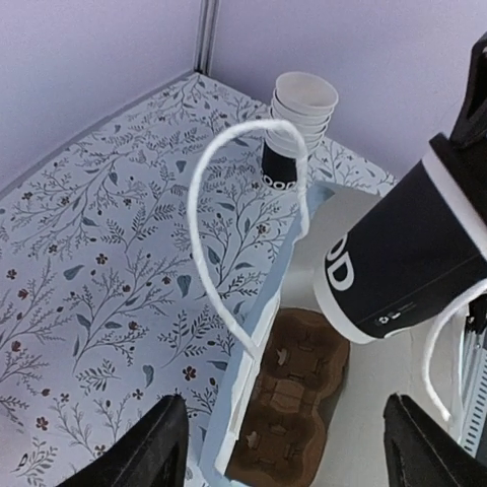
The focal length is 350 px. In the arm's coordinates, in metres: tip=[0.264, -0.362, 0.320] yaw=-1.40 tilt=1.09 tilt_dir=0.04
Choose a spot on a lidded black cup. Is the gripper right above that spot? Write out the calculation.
Lidded black cup: pixel (410, 254)
Where the gripper would land: (215, 443)
Gap right in the picture ≈ 0.061 m
Gap up in the picture ≈ 0.072 m
Picture right, in the arm's axes = (cos(yaw), sin(yaw)) = (cos(-1.40), sin(-1.40)) = (0.170, -0.985)
Picture up, in the arm's axes = (-sin(yaw), cos(yaw)) = (0.985, 0.170)
Move = gap right × picture right + gap up × picture up = 0.061 × (0.170, -0.985) + 0.072 × (0.985, 0.170) = (0.081, -0.048) m
Target = tip + move = (0.264, -0.362) + (0.081, -0.048) = (0.345, -0.410) m
Distance to move = √(0.081² + (-0.048)²) = 0.094 m
Lined up (within 0.02 m)? 0.094 ≥ 0.02, so no
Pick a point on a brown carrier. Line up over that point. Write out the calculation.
Brown carrier: pixel (288, 391)
Where the gripper would land: (215, 443)
Gap right in the picture ≈ 0.072 m
Gap up in the picture ≈ 0.061 m
Picture right, in the arm's axes = (cos(yaw), sin(yaw)) = (cos(-1.40), sin(-1.40)) = (0.170, -0.985)
Picture up, in the arm's axes = (-sin(yaw), cos(yaw)) = (0.985, 0.170)
Move = gap right × picture right + gap up × picture up = 0.072 × (0.170, -0.985) + 0.061 × (0.985, 0.170) = (0.072, -0.061) m
Target = tip + move = (0.264, -0.362) + (0.072, -0.061) = (0.336, -0.423) m
Distance to move = √(0.072² + (-0.061)²) = 0.094 m
Lined up before moving (within 0.02 m)? 0.094 ≥ 0.02, so no
